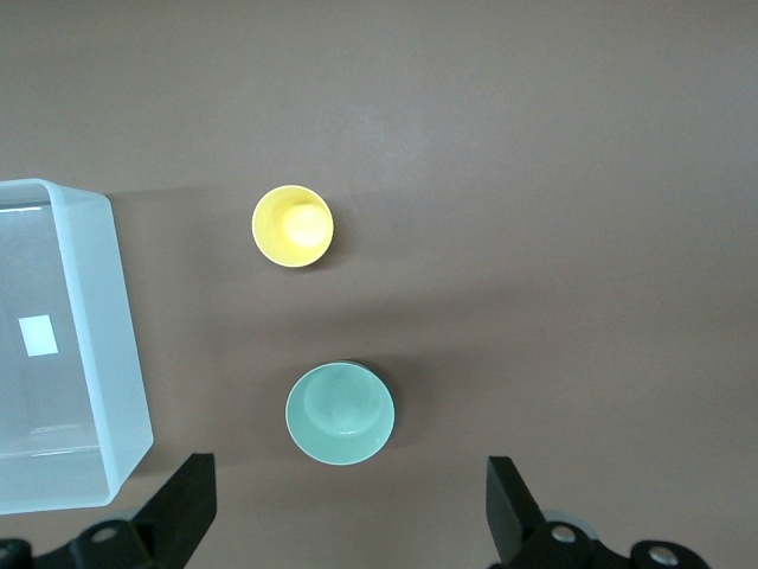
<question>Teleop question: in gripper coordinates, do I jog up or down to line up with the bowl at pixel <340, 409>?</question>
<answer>down</answer>
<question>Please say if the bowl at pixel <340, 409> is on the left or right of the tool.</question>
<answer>left</answer>
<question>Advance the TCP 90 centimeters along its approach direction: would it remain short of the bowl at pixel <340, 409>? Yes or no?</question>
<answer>no</answer>
